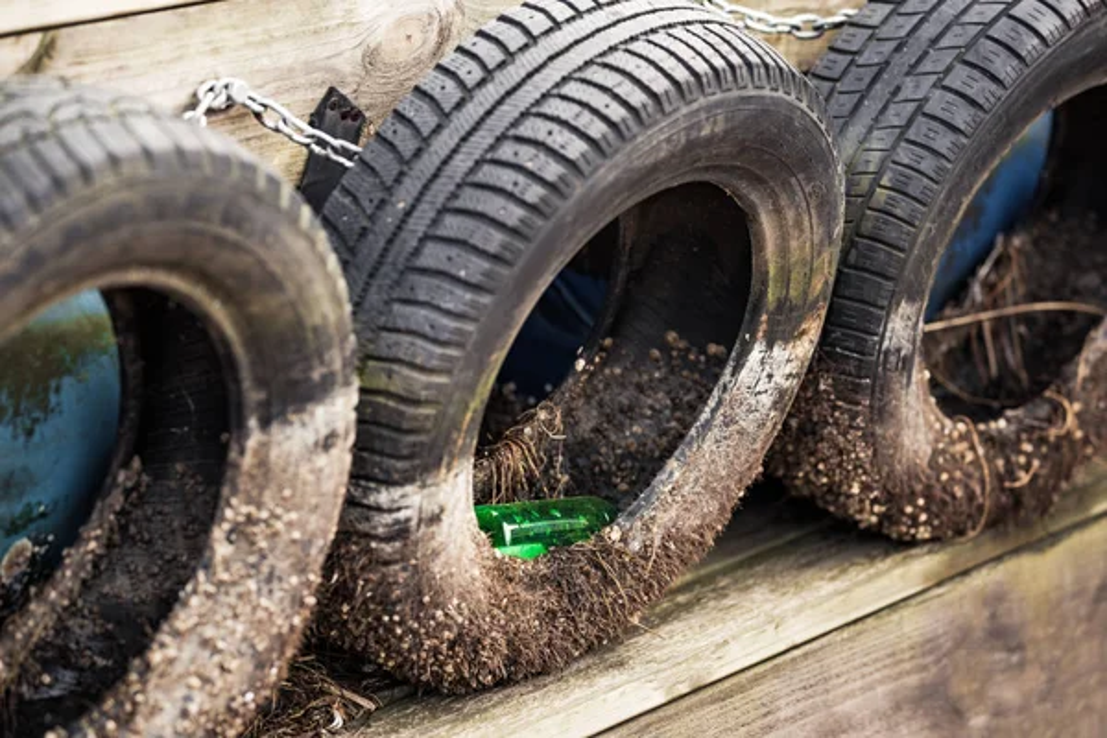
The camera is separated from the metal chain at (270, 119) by 6.2 feet.
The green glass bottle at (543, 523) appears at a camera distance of 6.7 feet.
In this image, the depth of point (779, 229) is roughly 6.6 feet.
